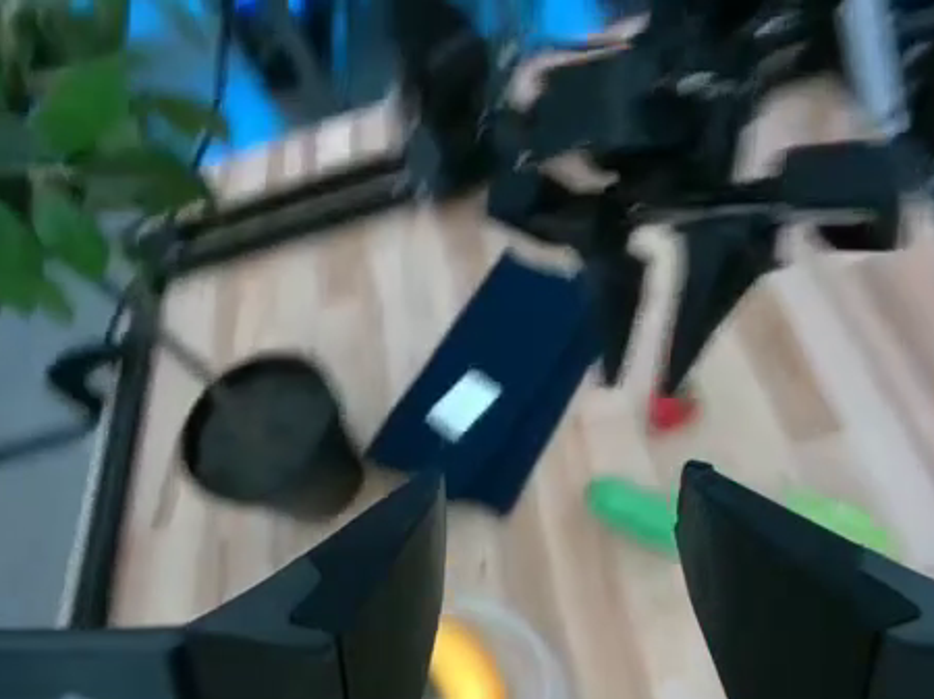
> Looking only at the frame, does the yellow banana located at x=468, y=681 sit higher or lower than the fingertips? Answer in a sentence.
The yellow banana located at x=468, y=681 is lower in the frame.
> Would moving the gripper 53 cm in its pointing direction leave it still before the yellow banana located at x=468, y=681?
No
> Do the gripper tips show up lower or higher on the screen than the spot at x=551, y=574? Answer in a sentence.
In the image, the gripper tips appear higher than the spot at x=551, y=574.
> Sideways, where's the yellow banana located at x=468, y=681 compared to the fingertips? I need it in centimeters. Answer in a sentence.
To line the gripper up with the yellow banana located at x=468, y=681, it needs to move 2.7 cm to the left.
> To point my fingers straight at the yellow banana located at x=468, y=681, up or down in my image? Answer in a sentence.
To aim directly at the yellow banana located at x=468, y=681, the end effector must shift, in its own camera frame, down.
